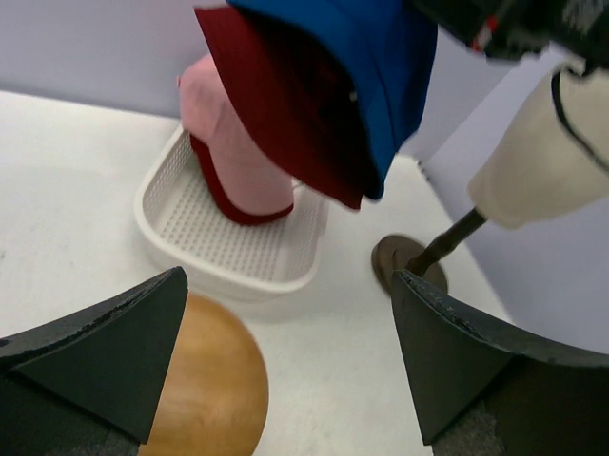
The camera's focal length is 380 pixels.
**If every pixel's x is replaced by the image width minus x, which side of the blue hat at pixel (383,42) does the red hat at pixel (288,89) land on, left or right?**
right

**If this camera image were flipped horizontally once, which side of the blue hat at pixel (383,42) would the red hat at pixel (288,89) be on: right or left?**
right

